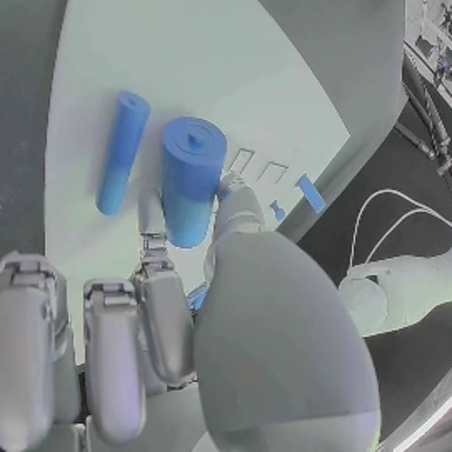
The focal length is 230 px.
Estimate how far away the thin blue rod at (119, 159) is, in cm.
9.3
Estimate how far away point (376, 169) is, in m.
0.577
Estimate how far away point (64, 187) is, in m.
0.099
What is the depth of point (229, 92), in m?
0.118
